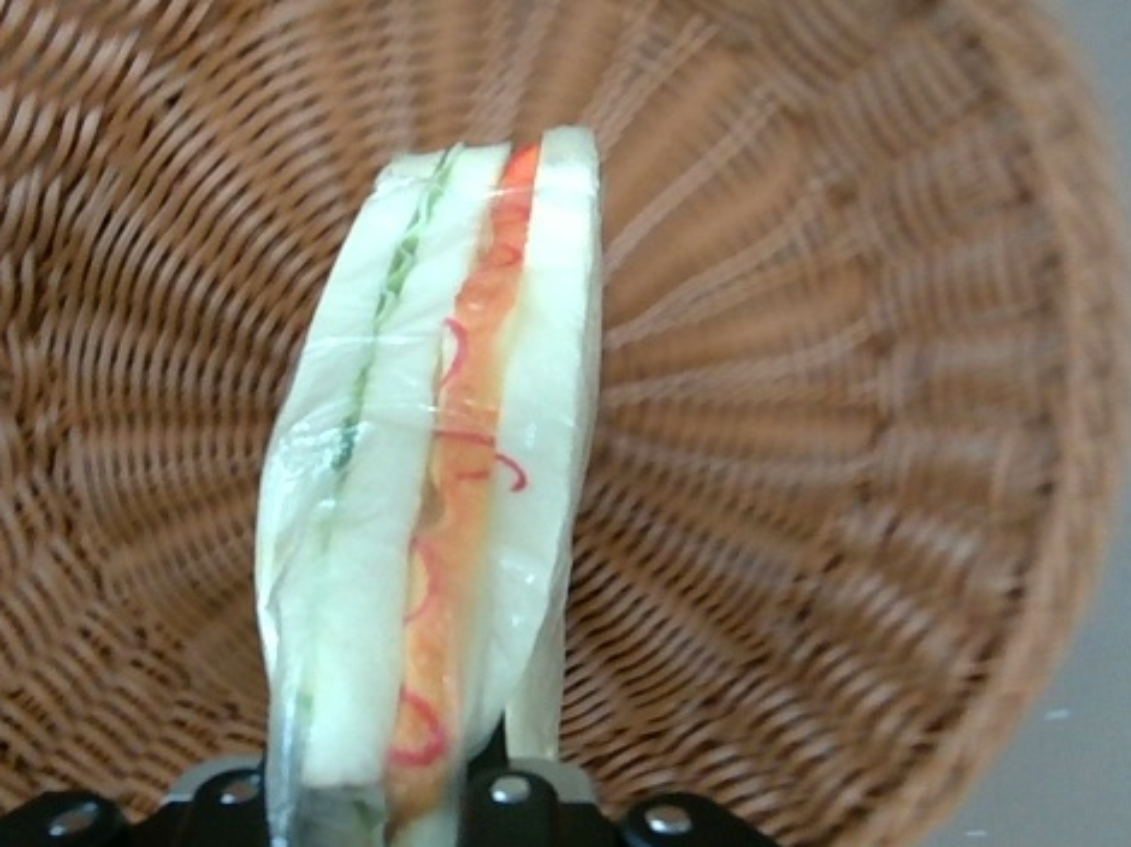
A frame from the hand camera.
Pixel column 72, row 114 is 0.9 inches above the work surface.
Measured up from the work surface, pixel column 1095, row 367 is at 2.1 inches.
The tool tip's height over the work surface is 4.0 inches.
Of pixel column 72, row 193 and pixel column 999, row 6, pixel column 72, row 193 is lower.
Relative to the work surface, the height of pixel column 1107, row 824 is 0.0 inches.
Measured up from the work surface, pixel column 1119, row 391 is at 2.1 inches.
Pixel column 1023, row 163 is 1.9 inches above the work surface.
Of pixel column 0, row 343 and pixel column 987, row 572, pixel column 987, row 572 is higher.
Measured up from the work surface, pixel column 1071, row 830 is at 0.0 inches.
